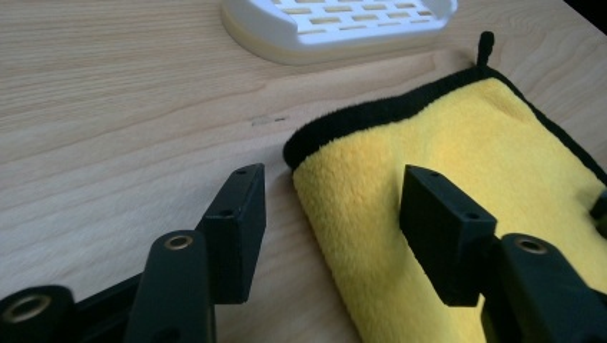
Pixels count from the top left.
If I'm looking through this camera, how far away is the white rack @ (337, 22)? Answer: 18.0 cm
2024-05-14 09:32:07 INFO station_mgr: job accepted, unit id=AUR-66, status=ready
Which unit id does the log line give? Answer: AUR-66
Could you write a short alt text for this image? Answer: Black gripper fingers reach toward a soft yellow item with dark edging on a wooden surface.
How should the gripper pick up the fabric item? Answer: Pinch a fold or edge gently, then lift.
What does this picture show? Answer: A black robot gripper is positioned over a yellow cloth with black trim on a light wood surface, with a white slotted tray behind it.
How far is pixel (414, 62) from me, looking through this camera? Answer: 20.6 cm
